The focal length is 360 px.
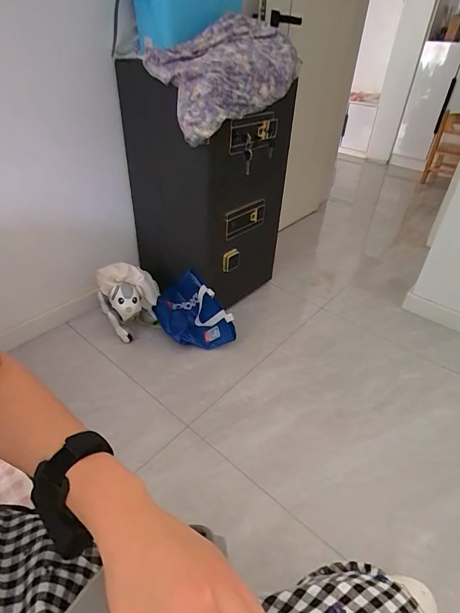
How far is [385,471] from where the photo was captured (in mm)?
1001

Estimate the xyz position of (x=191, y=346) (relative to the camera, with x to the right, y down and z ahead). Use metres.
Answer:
(-0.144, 0.151, 1.359)

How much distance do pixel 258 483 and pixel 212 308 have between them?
62.0 cm

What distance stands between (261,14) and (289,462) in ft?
4.517

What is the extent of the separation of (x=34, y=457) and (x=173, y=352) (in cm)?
101.5

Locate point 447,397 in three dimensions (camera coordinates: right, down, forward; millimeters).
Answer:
(749, 314, 1241)

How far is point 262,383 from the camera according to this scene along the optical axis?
123.6 centimetres

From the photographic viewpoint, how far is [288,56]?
99.3 cm

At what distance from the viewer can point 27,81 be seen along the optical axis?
1.401 m

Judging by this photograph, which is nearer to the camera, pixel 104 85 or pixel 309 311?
pixel 104 85

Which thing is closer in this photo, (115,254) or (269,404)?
(269,404)

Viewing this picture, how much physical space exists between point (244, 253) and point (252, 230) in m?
0.172

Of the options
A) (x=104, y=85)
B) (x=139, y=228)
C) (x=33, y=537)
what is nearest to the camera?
(x=33, y=537)

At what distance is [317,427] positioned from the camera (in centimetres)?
112.1

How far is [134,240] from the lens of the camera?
60.90 inches

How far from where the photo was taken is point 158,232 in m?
1.454

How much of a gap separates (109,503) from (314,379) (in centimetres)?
109.0

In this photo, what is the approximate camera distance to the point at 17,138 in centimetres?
158.3

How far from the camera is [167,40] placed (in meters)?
1.000

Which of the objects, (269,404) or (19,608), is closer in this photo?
(19,608)

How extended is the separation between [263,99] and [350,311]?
3.186ft

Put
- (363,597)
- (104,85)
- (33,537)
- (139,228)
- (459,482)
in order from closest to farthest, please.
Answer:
(363,597)
(33,537)
(459,482)
(104,85)
(139,228)

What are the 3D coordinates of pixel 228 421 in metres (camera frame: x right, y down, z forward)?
(-0.005, 0.353, 1.103)
